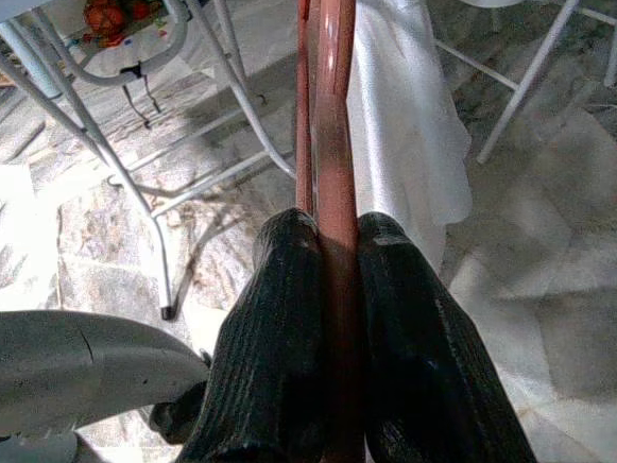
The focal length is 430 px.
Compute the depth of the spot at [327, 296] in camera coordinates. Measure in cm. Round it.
Maybe 7 centimeters.
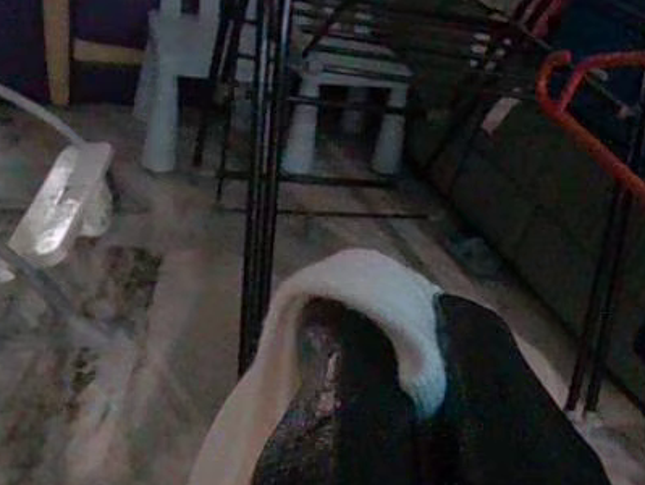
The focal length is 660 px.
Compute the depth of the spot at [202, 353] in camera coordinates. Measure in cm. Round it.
Maybe 101 centimeters.
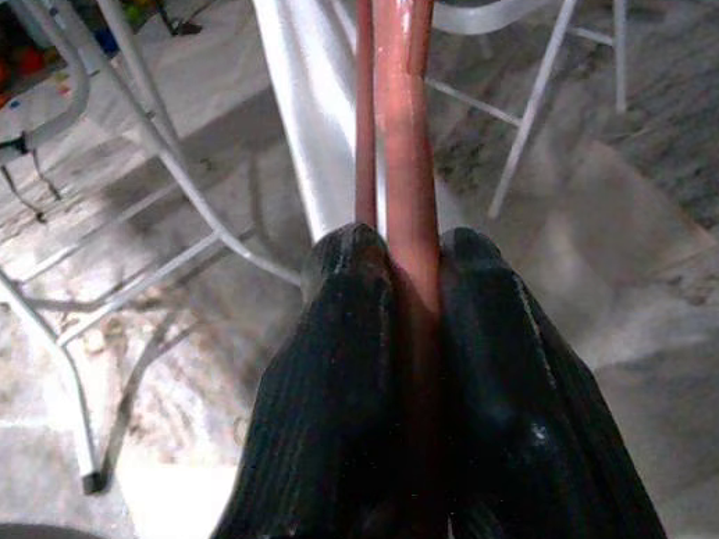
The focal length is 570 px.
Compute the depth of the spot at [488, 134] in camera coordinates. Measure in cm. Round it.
Maybe 117 centimeters.
